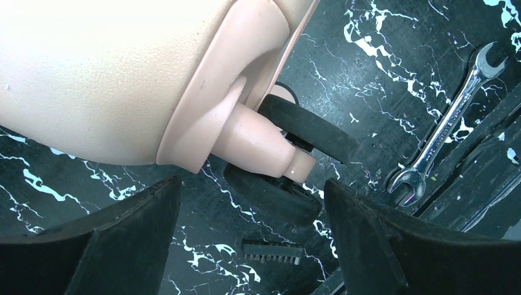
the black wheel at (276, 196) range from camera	4.6 inches.
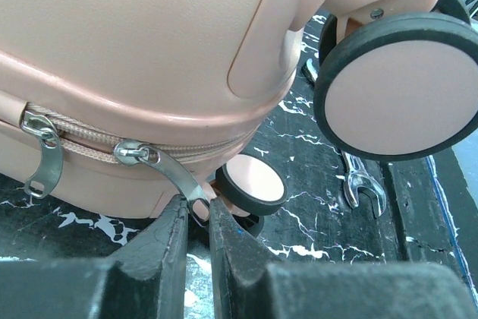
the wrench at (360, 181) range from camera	13.5 inches.
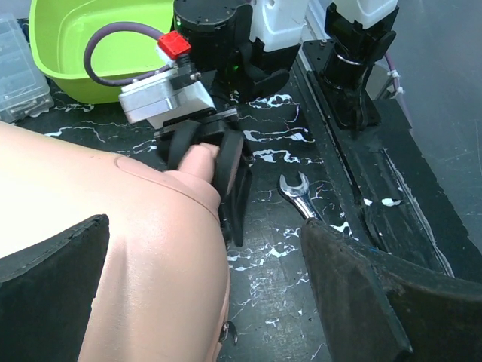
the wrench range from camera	17.4 inches.
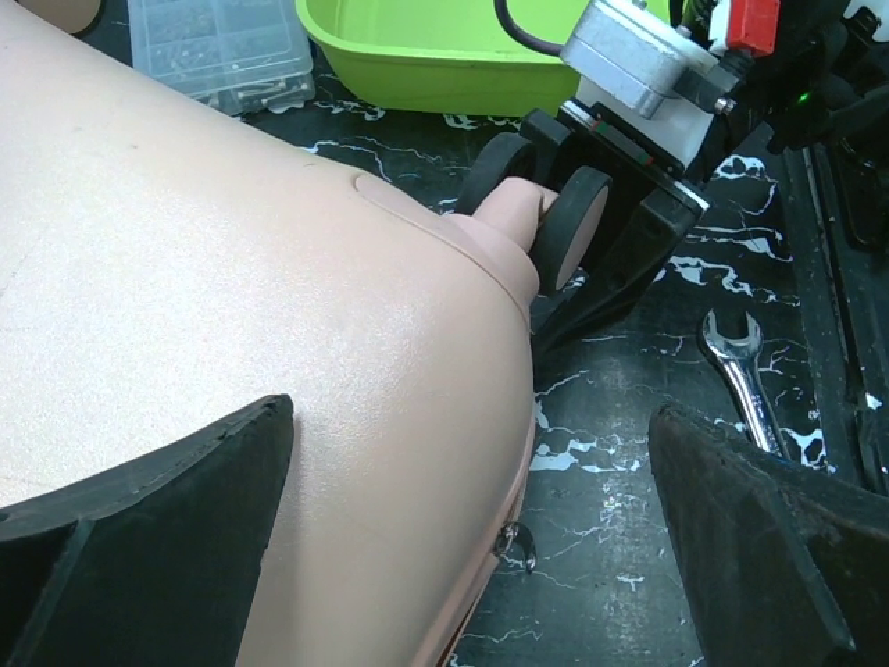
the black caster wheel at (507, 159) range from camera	9.6 inches.
